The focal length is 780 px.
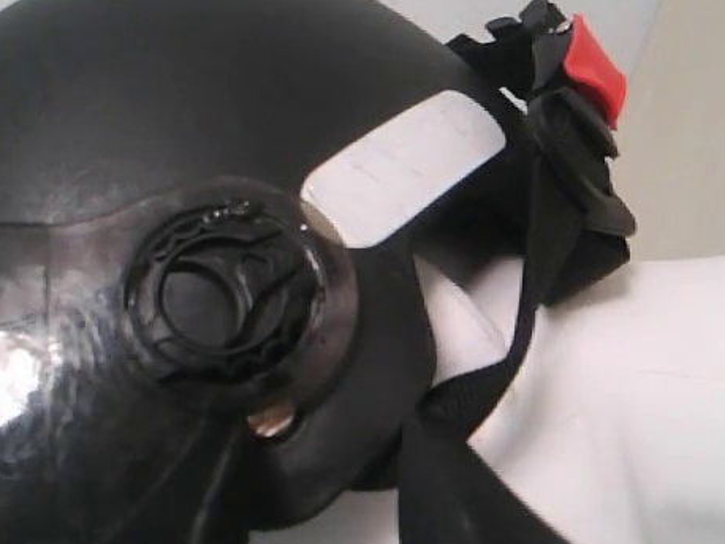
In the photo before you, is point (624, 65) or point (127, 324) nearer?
point (127, 324)

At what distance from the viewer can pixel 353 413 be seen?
0.387ft

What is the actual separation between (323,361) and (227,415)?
0.016 meters

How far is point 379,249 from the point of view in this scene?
0.128 m

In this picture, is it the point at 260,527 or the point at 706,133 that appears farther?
the point at 706,133

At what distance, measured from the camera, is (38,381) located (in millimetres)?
108

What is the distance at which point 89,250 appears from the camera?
11.5 cm

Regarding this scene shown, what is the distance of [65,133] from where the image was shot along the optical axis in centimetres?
12.1

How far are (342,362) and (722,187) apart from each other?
46.4 centimetres

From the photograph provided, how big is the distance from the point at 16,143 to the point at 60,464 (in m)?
0.050

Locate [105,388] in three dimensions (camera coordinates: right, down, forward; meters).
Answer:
(-0.036, 0.016, 0.109)

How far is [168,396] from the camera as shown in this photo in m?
0.111

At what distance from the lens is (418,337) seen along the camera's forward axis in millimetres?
126

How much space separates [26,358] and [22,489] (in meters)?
0.018

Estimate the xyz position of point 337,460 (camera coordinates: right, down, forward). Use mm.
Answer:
(-4, 28, 115)

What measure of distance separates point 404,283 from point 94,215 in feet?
0.164

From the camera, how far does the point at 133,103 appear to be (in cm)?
12.3

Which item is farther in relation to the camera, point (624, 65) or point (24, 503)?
point (624, 65)

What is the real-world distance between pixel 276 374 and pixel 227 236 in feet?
0.072

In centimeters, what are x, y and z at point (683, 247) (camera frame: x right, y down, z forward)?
(22.8, -1.8, 57.2)

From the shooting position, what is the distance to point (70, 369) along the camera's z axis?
0.109 m
